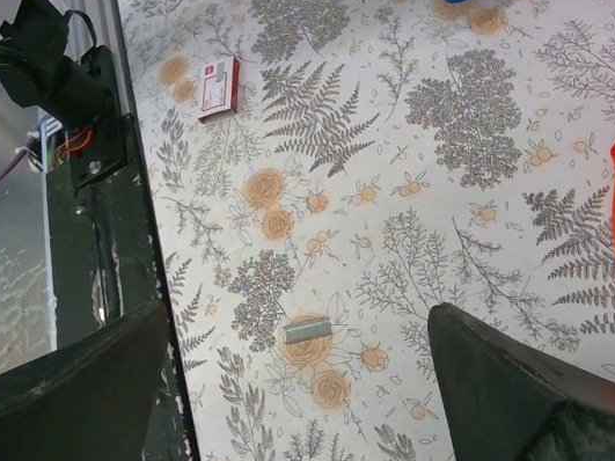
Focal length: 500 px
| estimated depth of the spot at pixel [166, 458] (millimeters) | 381 |
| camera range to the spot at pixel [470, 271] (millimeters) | 354 |
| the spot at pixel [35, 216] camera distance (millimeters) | 554 |
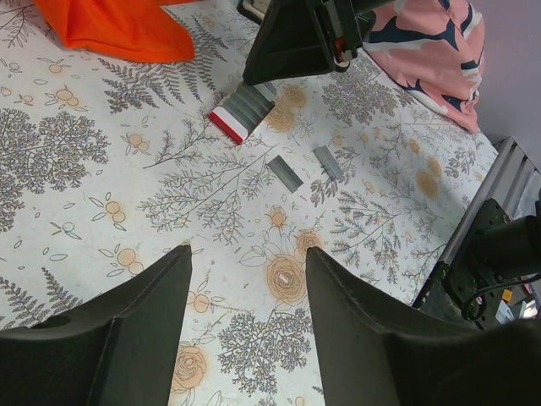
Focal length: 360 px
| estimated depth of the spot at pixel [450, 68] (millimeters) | 509 |
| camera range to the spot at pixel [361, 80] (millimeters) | 486 |
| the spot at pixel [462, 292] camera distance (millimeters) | 399 |
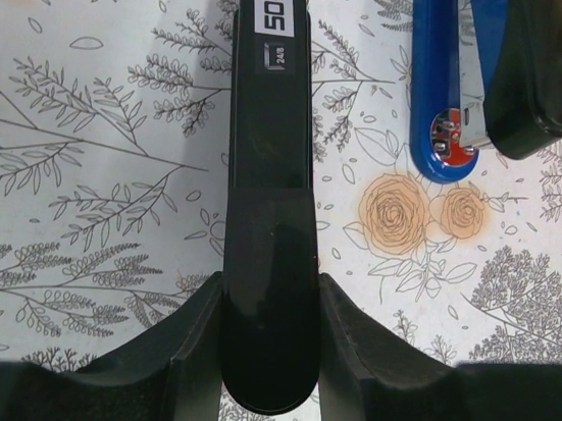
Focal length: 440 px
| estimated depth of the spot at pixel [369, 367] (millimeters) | 72 |
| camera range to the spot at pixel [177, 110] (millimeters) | 178 |
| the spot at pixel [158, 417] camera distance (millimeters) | 63 |
